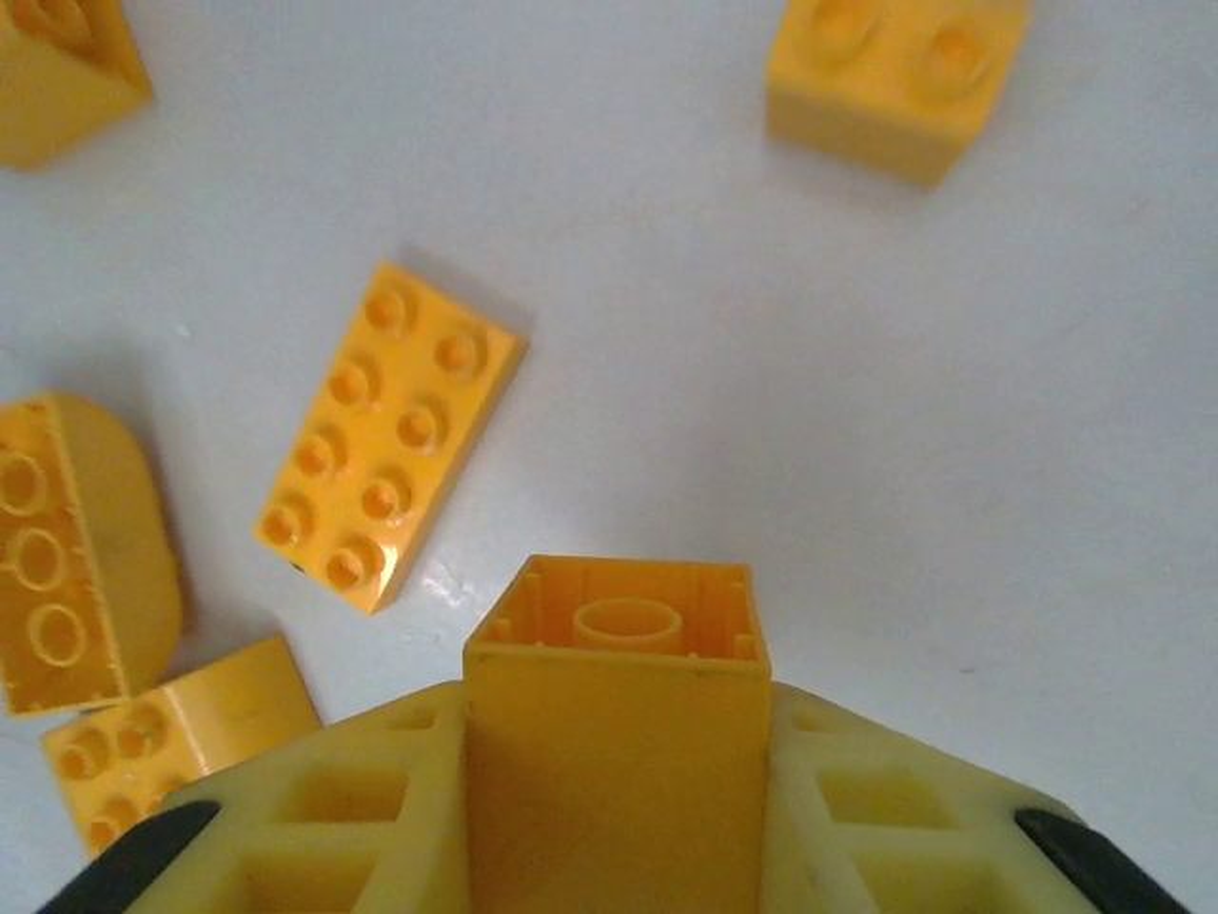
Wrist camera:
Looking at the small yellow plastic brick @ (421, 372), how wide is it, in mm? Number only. 31
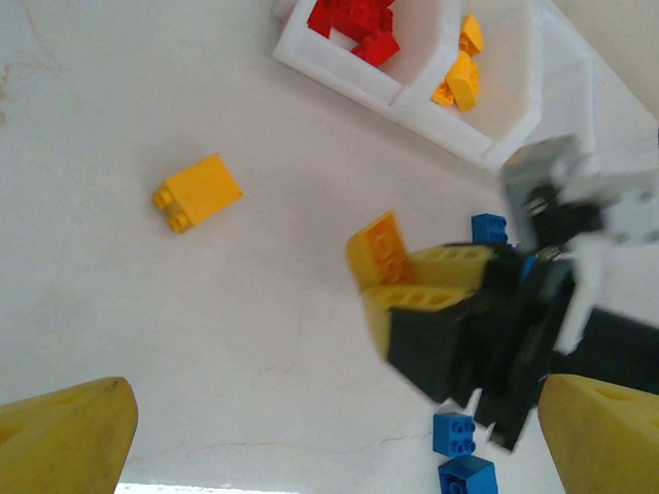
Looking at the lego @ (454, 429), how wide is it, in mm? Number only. 35
